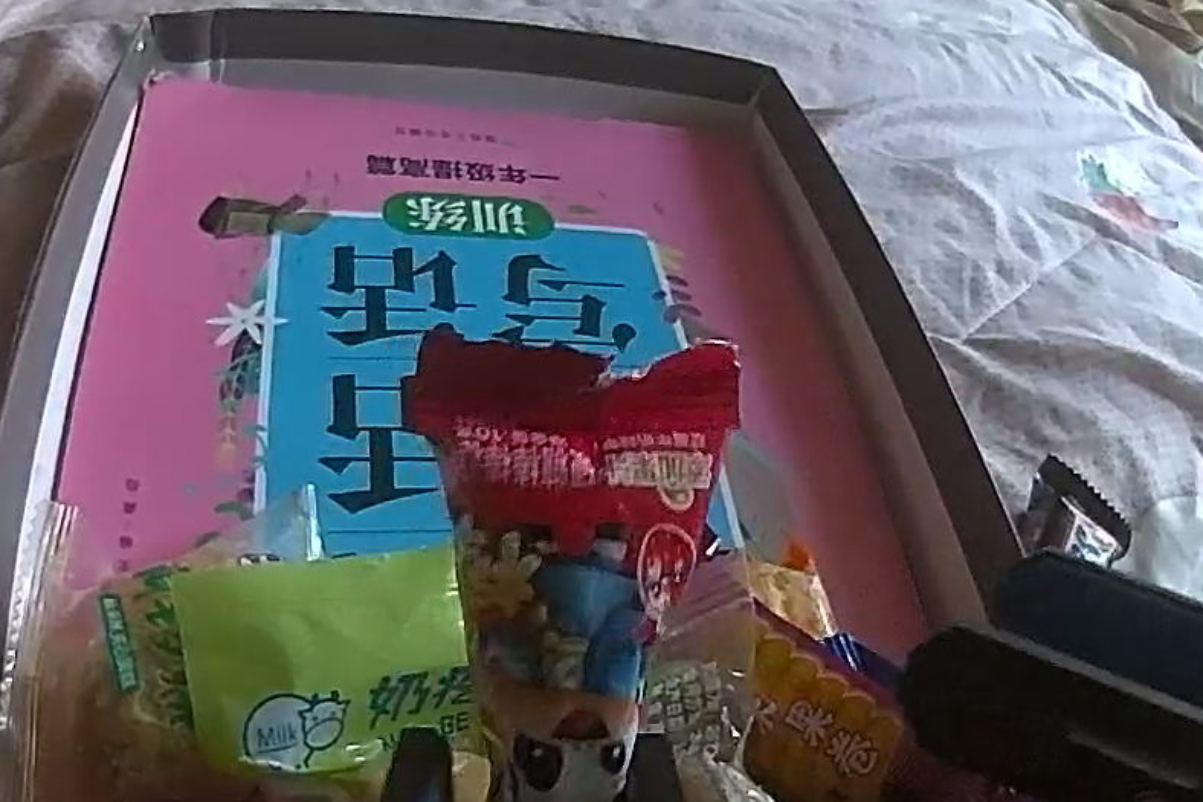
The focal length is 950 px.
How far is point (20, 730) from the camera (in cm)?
14.4
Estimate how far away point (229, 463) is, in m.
0.21
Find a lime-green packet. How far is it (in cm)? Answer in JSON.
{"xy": [312, 659], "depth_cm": 15.3}
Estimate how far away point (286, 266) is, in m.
0.25
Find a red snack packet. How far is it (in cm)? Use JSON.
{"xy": [574, 480], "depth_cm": 10.3}
